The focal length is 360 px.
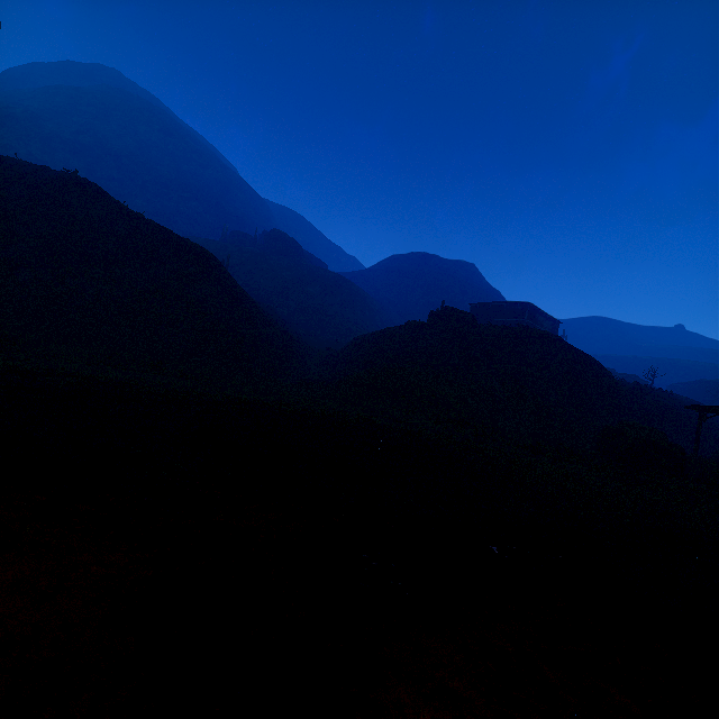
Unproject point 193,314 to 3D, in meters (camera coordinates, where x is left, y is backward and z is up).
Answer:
(11.21, -24.31, 3.08)

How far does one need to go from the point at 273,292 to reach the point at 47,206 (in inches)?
1368

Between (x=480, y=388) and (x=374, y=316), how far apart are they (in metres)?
45.0

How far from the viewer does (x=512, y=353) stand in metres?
27.4

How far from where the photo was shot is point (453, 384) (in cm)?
2397

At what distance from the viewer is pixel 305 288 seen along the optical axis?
60.6 m

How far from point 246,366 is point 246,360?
2.15 feet

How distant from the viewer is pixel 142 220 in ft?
93.0

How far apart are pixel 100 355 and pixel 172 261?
1073 centimetres

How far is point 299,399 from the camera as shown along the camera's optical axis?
17500 millimetres

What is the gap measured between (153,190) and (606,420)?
92116mm

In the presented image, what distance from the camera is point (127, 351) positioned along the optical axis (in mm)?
19719

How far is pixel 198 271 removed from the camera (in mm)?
26453

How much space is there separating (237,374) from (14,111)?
88.1 meters

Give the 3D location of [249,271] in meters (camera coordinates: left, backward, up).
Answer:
(18.04, -59.22, 14.53)

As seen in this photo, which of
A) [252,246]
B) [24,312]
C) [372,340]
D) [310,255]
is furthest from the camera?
[310,255]

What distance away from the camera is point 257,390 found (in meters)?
17.5

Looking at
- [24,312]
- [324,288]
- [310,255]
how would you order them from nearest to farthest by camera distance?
[24,312]
[324,288]
[310,255]

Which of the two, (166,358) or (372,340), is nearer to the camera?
(166,358)

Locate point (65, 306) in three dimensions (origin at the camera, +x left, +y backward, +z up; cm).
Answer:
(1610, -1970, 292)

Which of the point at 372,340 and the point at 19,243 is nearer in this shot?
the point at 19,243

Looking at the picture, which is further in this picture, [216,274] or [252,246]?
[252,246]

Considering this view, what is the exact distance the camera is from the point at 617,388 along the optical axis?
26.6 meters
